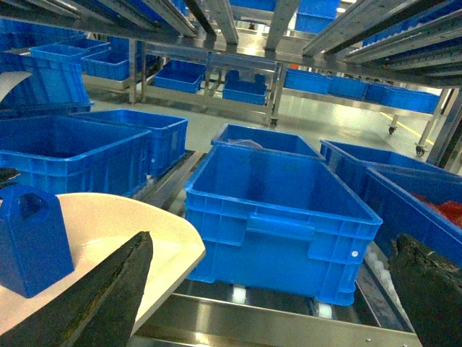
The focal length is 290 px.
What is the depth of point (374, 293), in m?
0.506
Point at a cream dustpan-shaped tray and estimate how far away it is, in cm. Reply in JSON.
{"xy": [102, 220], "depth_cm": 33.6}
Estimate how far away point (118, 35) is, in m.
1.092
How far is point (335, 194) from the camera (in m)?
0.672
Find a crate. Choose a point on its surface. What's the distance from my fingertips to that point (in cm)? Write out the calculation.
Where the fingertips would meet: pixel (261, 244), depth ≈ 10.1 cm
Crate: pixel (281, 225), depth ≈ 42.4 cm
Forward = object depth - fingertip depth = 42.4 - 10.1 = 32.3 cm
Right of the fingertips ≈ 5.9 cm
Down from the fingertips ≈ 4.6 cm
Straight-line distance = √(forward² + right² + down²) = √(32.3² + 5.9² + 4.6²) = 33.2 cm
